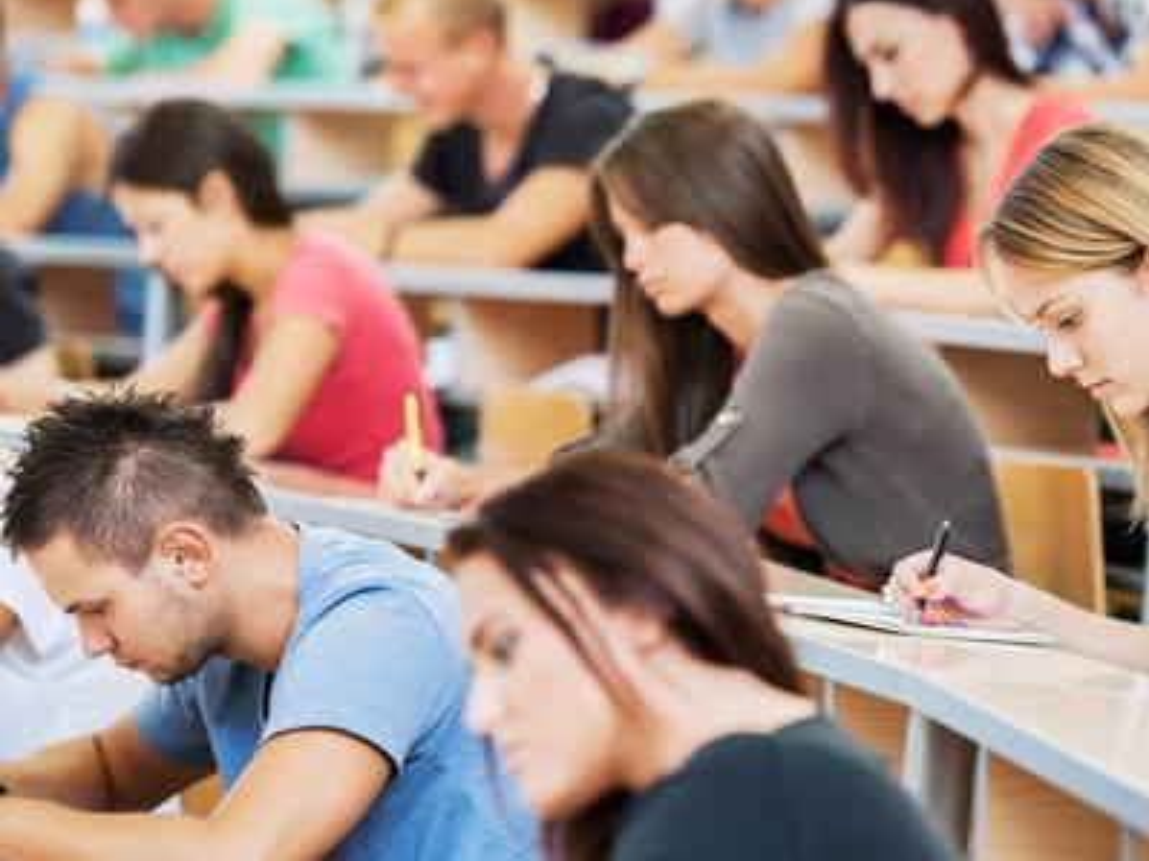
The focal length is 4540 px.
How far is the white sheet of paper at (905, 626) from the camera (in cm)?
402.4
